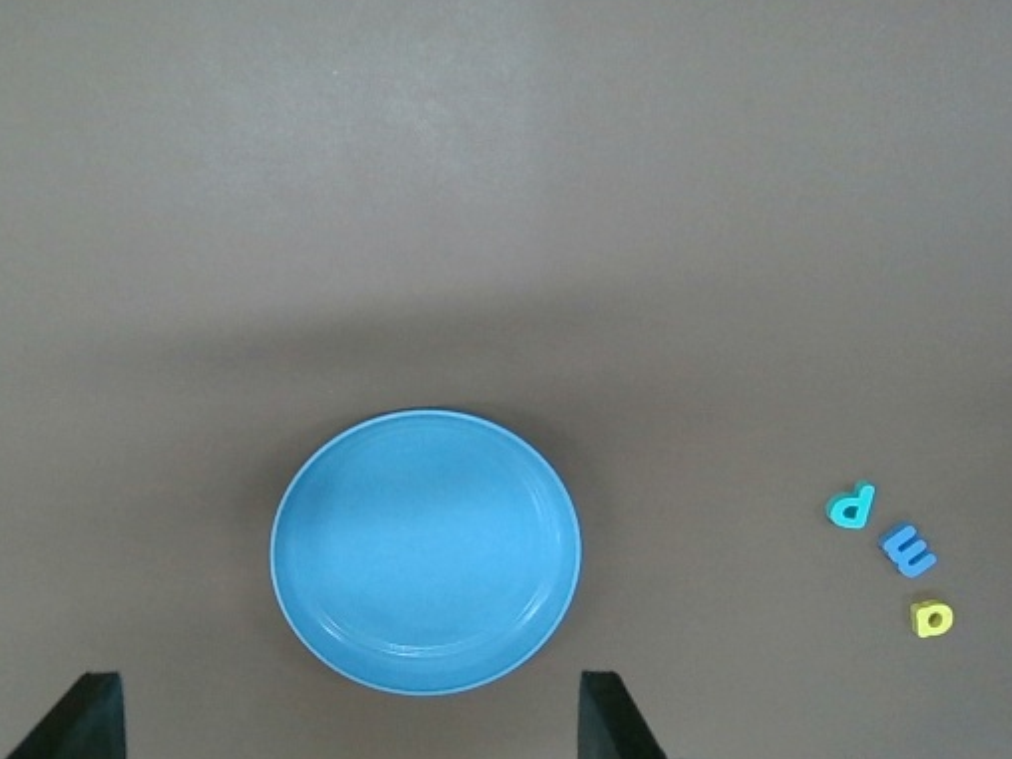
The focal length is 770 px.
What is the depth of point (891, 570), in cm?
52.8
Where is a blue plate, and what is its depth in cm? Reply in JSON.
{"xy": [429, 546], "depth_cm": 51.0}
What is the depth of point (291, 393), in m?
0.49
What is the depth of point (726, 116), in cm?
45.0
